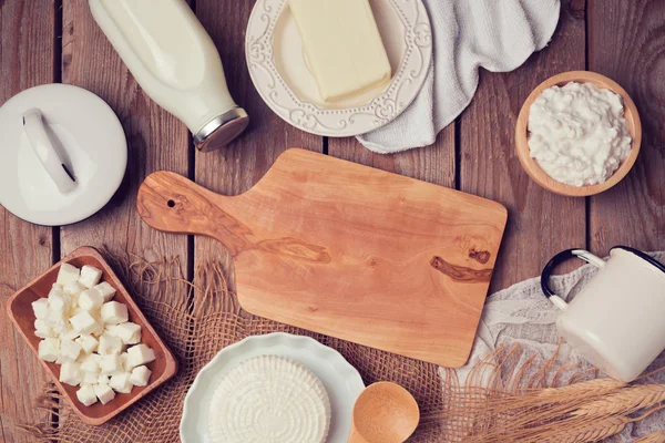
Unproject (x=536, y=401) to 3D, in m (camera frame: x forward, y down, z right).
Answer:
(0.92, 0.25, 0.29)

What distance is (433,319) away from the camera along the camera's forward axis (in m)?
0.96

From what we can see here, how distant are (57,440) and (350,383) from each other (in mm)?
437

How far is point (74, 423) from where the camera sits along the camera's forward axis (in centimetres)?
95

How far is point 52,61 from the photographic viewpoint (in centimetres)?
101

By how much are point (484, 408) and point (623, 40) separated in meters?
0.60

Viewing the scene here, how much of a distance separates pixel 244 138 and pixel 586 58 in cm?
54

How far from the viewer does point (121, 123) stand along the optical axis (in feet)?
3.22

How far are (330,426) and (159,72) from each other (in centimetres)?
55

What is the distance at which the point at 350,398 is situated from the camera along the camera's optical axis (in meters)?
0.95

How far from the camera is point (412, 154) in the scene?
3.27ft

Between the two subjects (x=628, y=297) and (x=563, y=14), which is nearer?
(x=628, y=297)

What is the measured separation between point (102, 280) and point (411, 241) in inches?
17.9

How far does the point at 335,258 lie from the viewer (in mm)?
967

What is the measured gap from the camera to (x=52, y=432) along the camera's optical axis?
0.96 meters

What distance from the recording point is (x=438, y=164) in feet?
3.28

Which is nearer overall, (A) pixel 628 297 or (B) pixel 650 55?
(A) pixel 628 297

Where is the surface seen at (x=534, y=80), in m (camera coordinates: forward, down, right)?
(1.01, -0.22, 0.31)

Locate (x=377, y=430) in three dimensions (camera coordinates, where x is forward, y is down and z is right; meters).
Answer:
(0.91, 0.29, 0.06)

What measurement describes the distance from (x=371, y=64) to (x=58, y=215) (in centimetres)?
49
